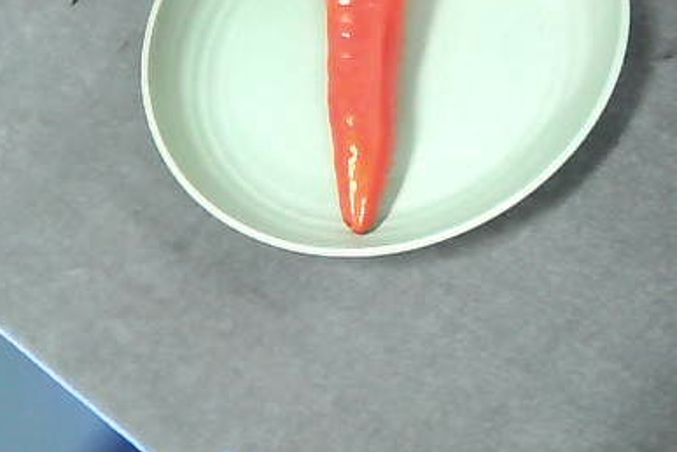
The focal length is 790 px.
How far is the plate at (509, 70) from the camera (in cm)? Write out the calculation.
Real size ≈ 19.0 cm
Edges: (140, 84), (614, 84)
Apparent size = 614 − 140 = 474 px
Distance from the camera = focal length × real size / apparent size = 790 × 19.0 / 474 = 31.7 cm
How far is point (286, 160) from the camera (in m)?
0.344
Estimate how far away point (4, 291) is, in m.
0.367
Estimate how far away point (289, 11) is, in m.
0.365
